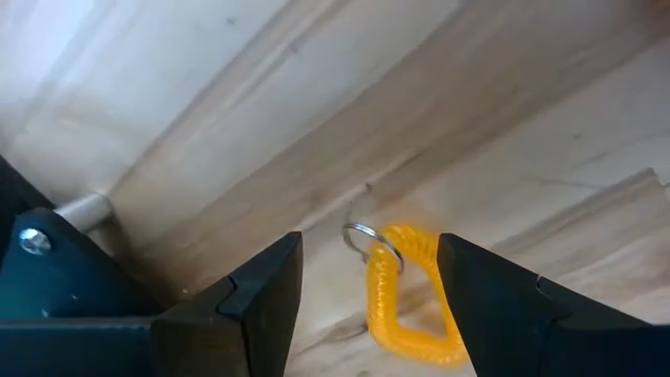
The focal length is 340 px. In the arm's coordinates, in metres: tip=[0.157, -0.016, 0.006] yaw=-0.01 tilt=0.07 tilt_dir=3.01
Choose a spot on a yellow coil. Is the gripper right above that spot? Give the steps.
Yellow coil: pixel (415, 345)
Where the gripper would land: (368, 232)
Gap right in the picture ≈ 0.018 m
Gap up in the picture ≈ -0.041 m
Picture right, in the arm's axes = (cos(yaw), sin(yaw)) = (cos(-0.01), sin(-0.01)) = (1.000, -0.010)
Picture up, in the arm's axes = (-sin(yaw), cos(yaw)) = (0.010, 1.000)
Move = gap right × picture right + gap up × picture up = 0.018 × (1.000, -0.010) + (-0.041) × (0.010, 1.000) = (0.018, -0.041) m
Goal = tip + move = (0.157, -0.016) + (0.018, -0.041) = (0.175, -0.057) m
Distance to move = √(0.018² + (-0.041)²) = 0.045 m
Lined up (within 0.02 m)? 0.045 ≥ 0.02, so no
